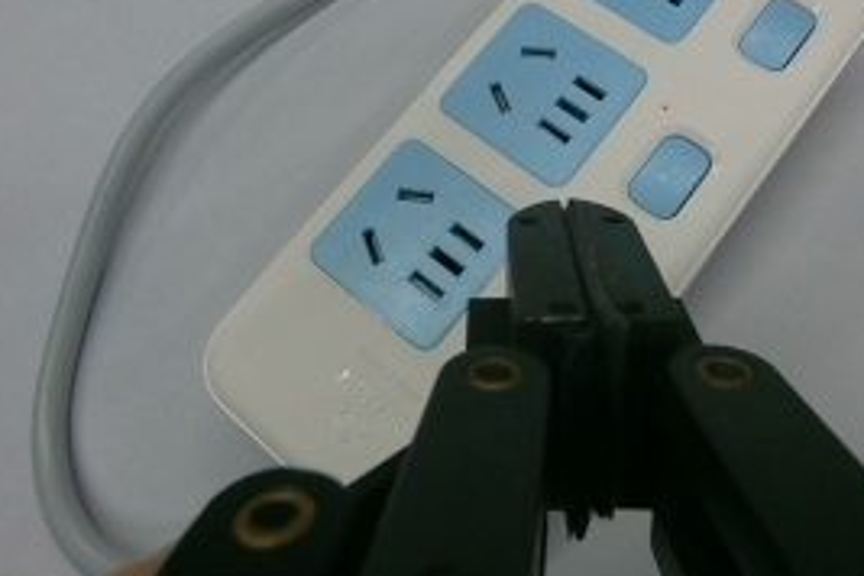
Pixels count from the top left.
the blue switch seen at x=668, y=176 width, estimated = 0.01m
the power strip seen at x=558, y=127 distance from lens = 0.15m
